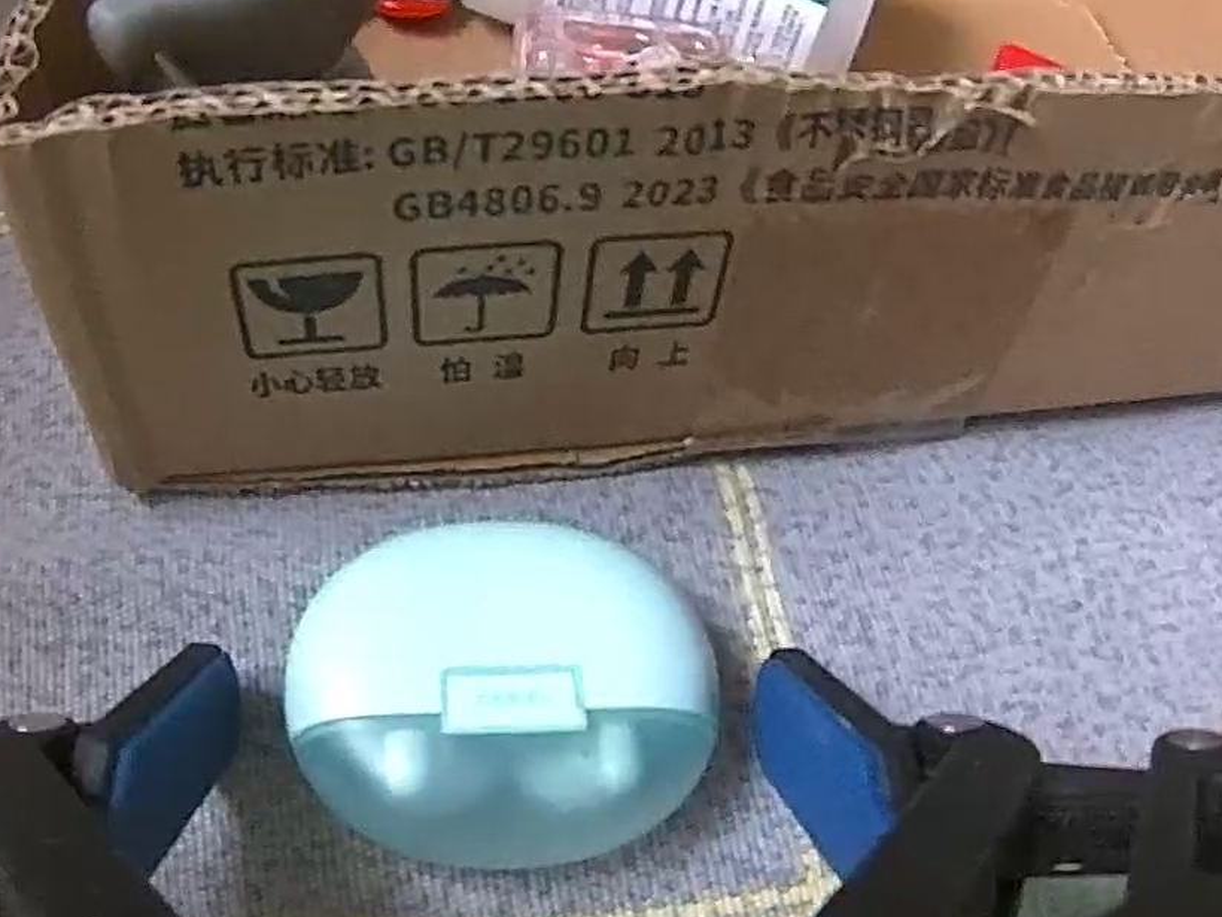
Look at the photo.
In the image, should the pale teal oval case at 498,691 move up or down to reach the cardboard box at 440,267? Answer: up
In the robot's view, is the pale teal oval case at 498,691 wider than 2.7 cm? (Y/N) Answer: Y
